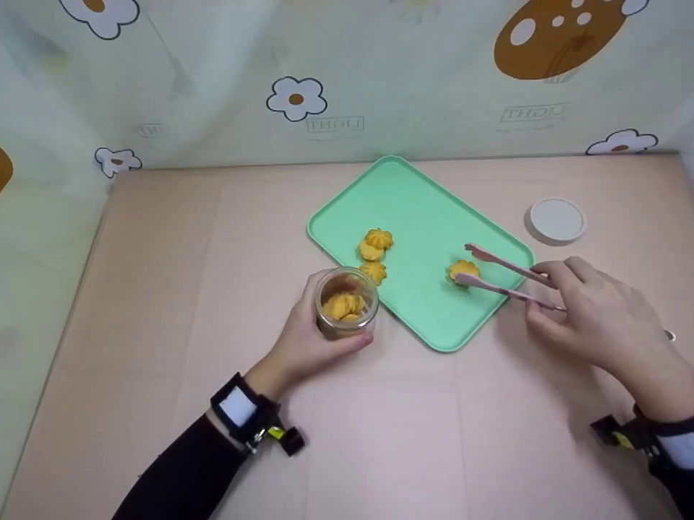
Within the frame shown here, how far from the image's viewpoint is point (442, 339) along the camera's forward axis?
545mm

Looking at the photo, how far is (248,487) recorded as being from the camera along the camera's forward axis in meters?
0.473

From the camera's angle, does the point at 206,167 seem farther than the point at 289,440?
Yes

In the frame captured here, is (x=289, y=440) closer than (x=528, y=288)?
Yes

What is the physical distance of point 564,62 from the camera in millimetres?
496

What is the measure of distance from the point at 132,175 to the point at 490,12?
641 mm

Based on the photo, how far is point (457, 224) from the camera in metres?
0.627

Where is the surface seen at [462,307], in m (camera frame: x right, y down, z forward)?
(0.167, 0.069, 0.568)

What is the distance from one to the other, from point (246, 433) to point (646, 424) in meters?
0.427

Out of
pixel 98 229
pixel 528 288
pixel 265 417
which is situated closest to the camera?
pixel 265 417

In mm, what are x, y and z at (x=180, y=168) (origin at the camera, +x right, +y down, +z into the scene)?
(-320, -175, 696)

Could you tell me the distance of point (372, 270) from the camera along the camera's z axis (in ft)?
1.912

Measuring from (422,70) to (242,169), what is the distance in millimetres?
367

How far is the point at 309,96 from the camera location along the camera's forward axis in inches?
21.17

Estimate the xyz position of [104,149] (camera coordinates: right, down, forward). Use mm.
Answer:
(-436, -198, 637)

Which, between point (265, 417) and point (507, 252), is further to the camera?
point (507, 252)

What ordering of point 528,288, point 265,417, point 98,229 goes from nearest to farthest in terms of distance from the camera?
point 265,417 < point 528,288 < point 98,229

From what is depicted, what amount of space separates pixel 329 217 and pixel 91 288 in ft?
1.345

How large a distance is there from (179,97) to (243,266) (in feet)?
0.902

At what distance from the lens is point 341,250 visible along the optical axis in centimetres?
61.0

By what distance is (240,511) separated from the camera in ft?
1.507

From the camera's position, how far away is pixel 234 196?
26.35 inches

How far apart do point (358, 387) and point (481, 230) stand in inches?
12.30
